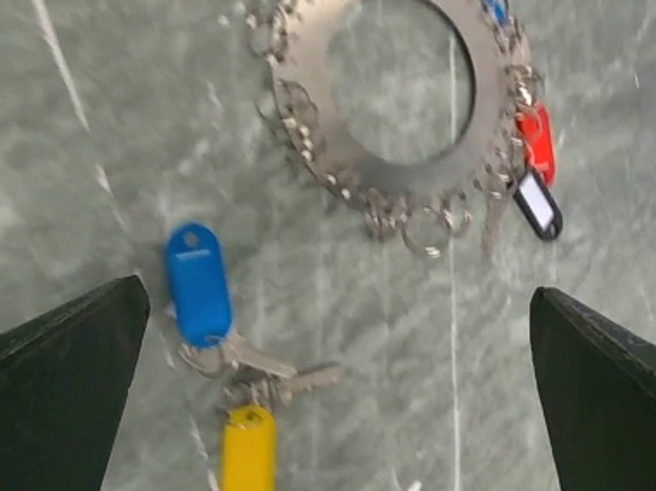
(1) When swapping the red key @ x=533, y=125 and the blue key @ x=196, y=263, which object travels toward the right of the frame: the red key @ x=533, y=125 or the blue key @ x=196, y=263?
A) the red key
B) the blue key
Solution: B
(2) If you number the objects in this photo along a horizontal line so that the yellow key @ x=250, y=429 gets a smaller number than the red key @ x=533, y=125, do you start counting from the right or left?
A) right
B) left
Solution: B
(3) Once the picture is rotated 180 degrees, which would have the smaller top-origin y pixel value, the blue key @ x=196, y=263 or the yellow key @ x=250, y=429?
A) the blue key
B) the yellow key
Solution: B
